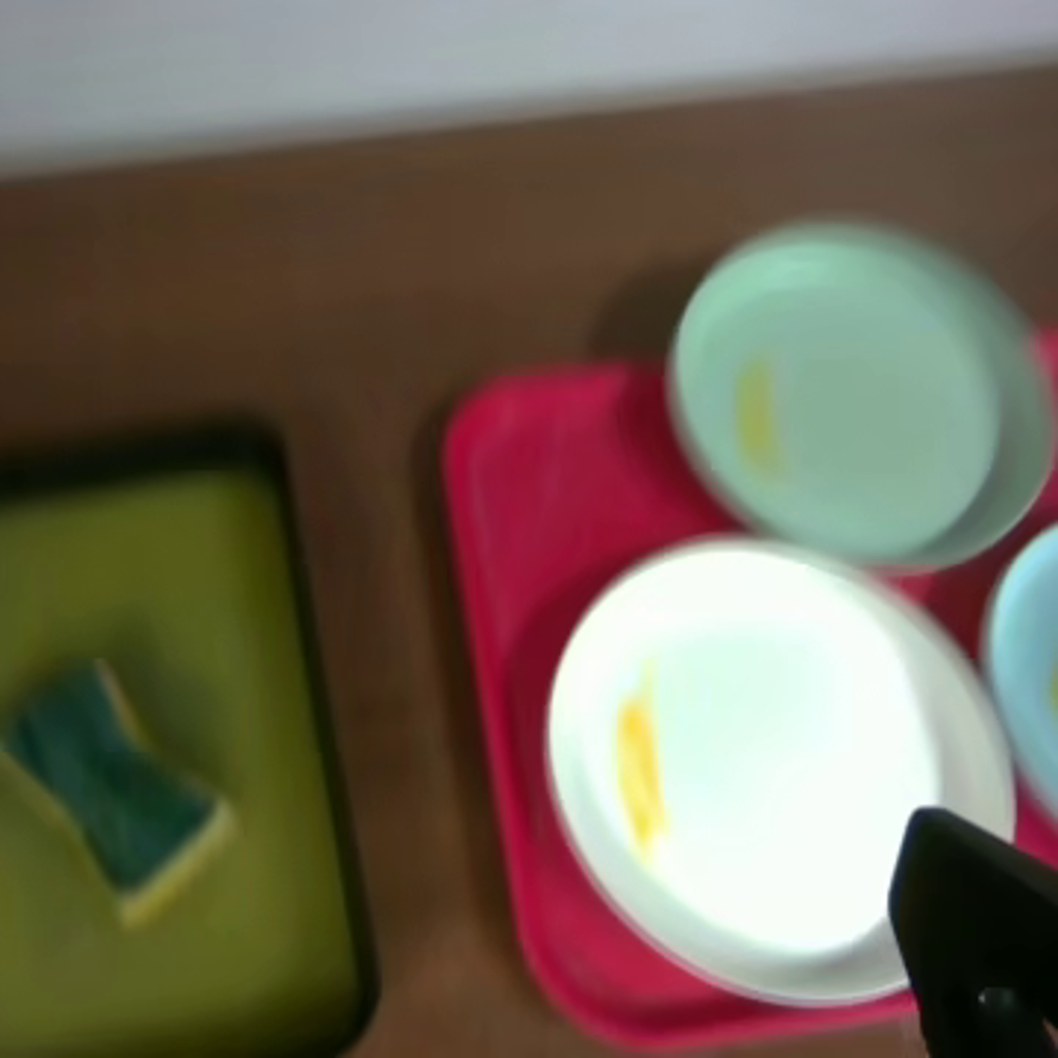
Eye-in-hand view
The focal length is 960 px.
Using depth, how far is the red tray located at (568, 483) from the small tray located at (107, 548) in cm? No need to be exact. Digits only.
22
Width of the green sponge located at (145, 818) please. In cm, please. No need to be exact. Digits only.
5
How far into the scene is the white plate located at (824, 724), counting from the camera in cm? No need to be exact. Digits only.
41
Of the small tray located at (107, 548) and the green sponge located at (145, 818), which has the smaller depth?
green sponge
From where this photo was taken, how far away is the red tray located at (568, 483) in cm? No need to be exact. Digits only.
47
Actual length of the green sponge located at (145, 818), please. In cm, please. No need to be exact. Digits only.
10
